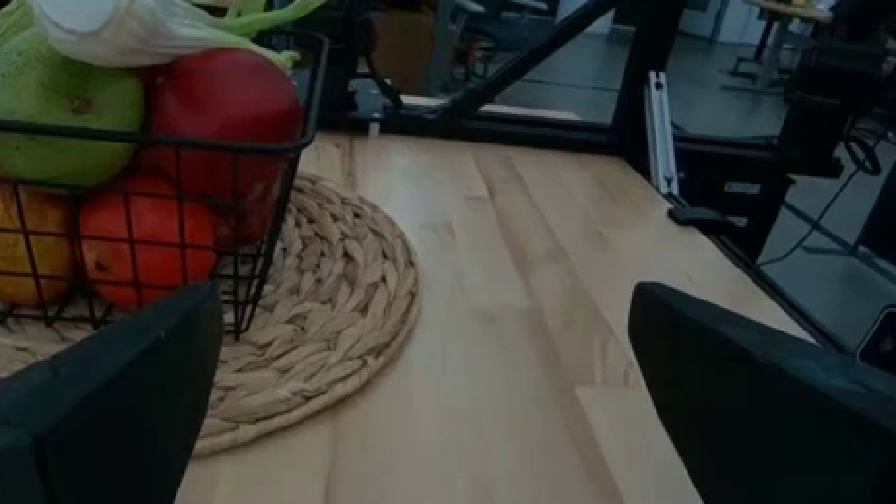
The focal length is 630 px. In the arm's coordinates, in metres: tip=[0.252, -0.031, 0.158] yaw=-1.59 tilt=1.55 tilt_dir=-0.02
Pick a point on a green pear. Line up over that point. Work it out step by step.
Green pear: at (45, 95)
Spot straight below the gripper: below the picture
Offset right in the picture ~ -0.158 m
Offset up in the picture ~ 0.180 m
Picture right, in the arm's axes = (cos(yaw), sin(yaw)) = (cos(-1.59), sin(-1.59)) = (-0.019, -1.000)
Picture up, in the arm's axes = (-sin(yaw), cos(yaw)) = (1.000, -0.019)
Move = offset right * picture right + offset up * picture up = -0.158 * (-0.019, -1.000) + 0.180 * (1.000, -0.019) = (0.183, 0.155) m
Target = tip + move = (0.252, -0.031) + (0.183, 0.155) = (0.435, 0.124) m
Length of the move = sqrt(0.183**2 + 0.155**2) = 0.240 m
Lined up to begin with (within 0.02 m)? 0.240 >= 0.02, so no
